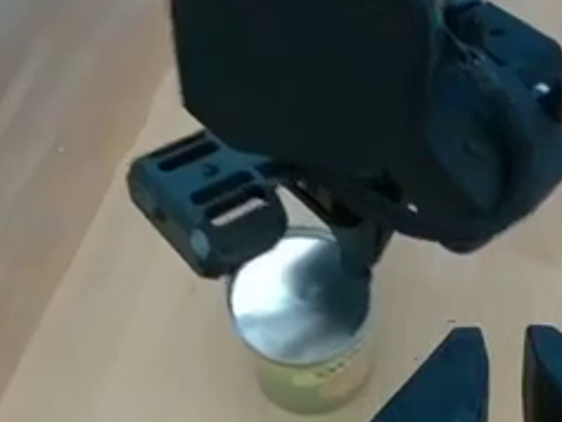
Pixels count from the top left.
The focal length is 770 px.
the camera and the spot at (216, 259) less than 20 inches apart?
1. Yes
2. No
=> 1. Yes
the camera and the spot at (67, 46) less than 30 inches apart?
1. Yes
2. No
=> 1. Yes
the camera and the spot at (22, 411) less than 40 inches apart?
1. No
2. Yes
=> 2. Yes
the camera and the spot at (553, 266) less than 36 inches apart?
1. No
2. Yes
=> 2. Yes
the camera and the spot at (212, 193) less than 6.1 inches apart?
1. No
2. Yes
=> 1. No
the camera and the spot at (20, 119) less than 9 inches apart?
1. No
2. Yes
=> 1. No
